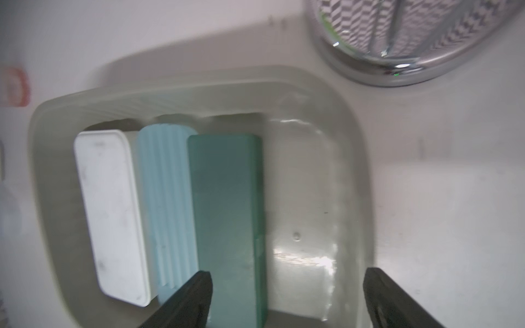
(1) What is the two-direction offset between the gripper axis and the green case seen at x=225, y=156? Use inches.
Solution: Left: 1.7 inches, up: 0.9 inches
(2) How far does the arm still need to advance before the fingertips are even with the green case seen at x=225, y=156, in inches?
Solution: 3.5 inches
